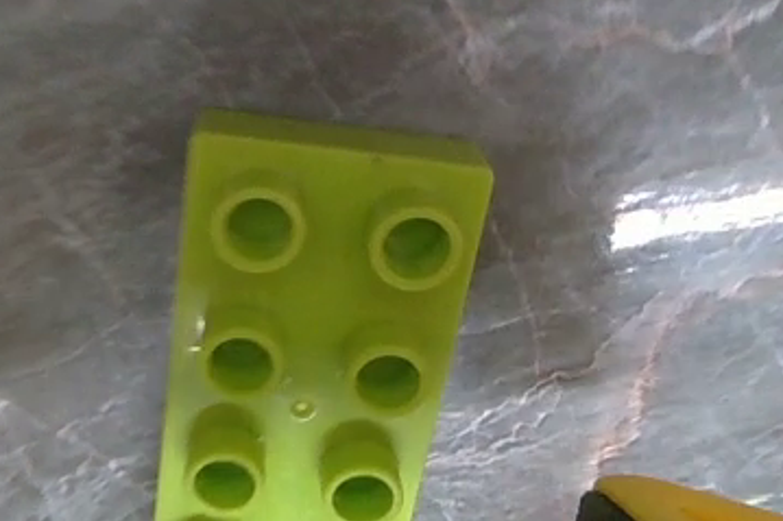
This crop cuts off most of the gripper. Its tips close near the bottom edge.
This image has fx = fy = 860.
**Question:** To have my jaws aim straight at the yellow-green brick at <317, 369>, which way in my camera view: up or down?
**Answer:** up

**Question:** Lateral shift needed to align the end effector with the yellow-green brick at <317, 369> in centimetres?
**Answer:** right 0.4

